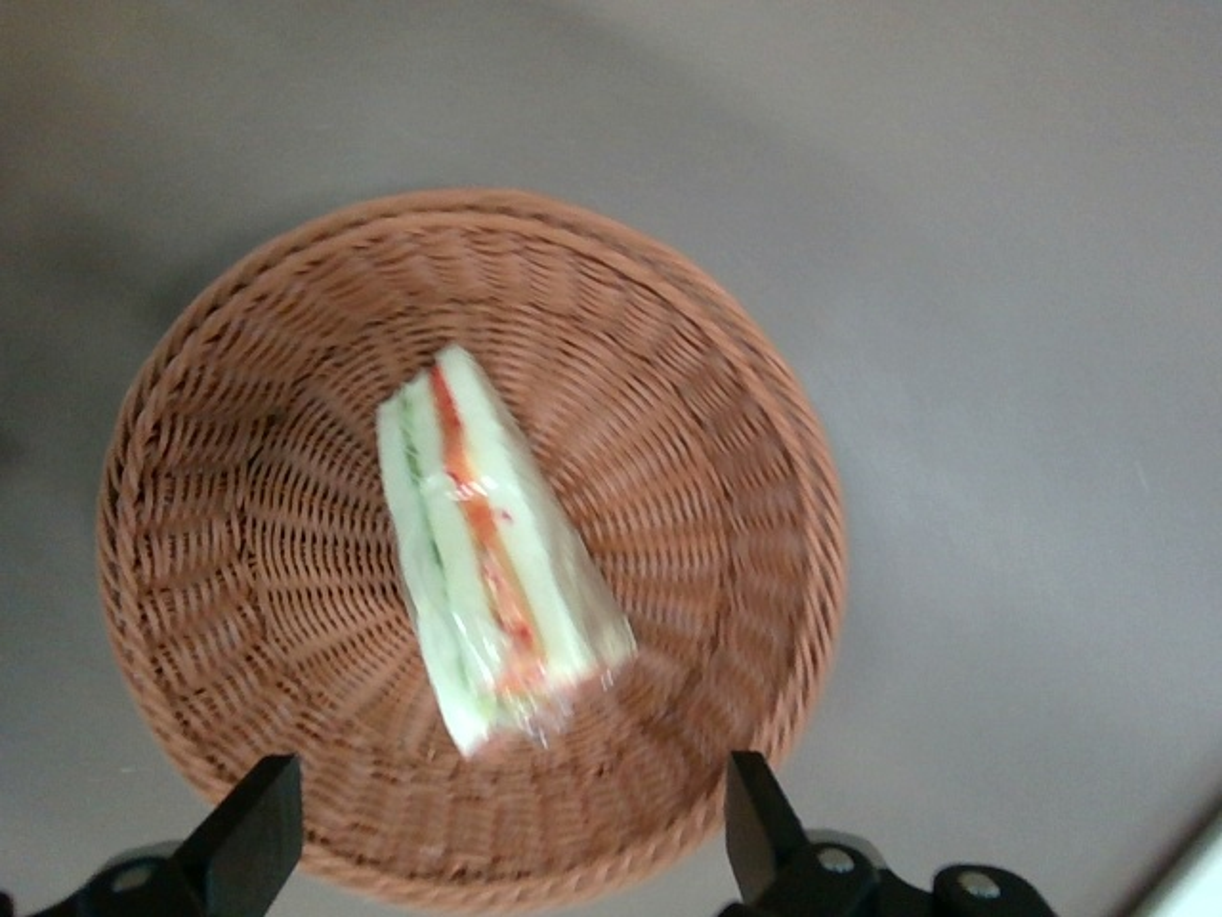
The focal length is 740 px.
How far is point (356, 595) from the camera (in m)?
0.331
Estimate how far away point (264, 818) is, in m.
0.126
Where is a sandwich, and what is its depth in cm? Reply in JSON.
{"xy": [495, 554], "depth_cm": 26.1}
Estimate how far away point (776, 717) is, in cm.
30.2
